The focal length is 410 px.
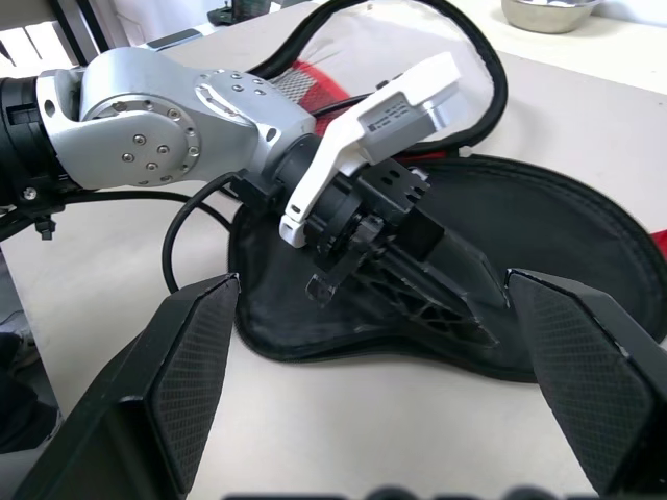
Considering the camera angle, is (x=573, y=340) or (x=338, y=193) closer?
(x=573, y=340)

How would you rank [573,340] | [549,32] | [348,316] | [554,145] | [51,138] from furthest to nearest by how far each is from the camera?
1. [549,32]
2. [554,145]
3. [348,316]
4. [51,138]
5. [573,340]

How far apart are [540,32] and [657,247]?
0.444 meters

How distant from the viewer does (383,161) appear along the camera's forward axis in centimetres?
19.2

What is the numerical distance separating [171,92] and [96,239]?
0.641ft

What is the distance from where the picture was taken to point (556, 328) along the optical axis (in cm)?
8.2

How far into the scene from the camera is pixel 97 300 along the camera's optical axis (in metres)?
0.290

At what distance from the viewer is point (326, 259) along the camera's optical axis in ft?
0.668

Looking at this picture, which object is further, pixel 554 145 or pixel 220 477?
pixel 554 145

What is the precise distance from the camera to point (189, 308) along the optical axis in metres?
0.077

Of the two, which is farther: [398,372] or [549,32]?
[549,32]

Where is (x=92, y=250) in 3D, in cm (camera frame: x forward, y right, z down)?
(32.2, -18.6, 0.1)

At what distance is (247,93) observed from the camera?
0.703ft

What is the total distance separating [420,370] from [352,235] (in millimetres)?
92

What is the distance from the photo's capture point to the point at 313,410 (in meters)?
0.224

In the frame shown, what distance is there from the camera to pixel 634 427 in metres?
0.062

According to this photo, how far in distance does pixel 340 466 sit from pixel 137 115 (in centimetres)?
19.2

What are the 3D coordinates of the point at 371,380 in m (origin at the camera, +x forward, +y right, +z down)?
(0.231, 0.024, 0.074)

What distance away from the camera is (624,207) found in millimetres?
298

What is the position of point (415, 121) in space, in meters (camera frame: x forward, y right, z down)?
(0.161, 0.034, -0.050)

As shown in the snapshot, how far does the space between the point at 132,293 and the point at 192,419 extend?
0.247m

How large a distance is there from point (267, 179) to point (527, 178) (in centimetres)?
21.3

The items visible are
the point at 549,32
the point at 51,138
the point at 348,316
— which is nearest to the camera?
the point at 51,138
